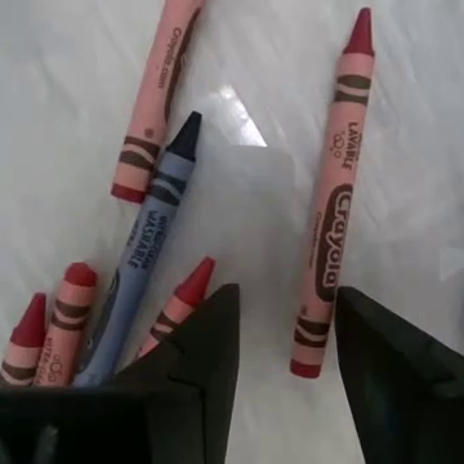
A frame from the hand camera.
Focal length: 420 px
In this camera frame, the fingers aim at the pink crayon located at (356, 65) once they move up.
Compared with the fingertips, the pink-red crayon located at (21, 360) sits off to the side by 6 cm to the left.
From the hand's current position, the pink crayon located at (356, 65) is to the right.
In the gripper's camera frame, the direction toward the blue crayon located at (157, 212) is up.
